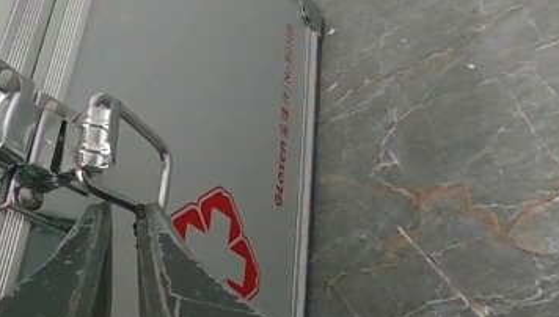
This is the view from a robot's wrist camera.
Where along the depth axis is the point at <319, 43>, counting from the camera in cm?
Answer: around 26.4 cm
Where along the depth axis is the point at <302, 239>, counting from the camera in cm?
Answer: around 22.0 cm
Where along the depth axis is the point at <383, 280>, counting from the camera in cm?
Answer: around 21.4 cm
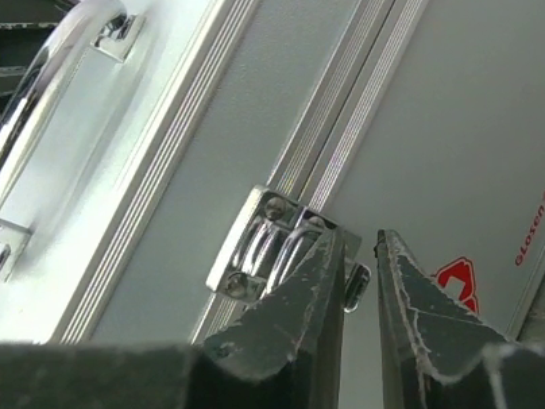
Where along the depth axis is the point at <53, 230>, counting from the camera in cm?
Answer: around 17.6 cm
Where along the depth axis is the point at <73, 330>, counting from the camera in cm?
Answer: around 13.7 cm
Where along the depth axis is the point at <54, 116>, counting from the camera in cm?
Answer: around 18.4 cm
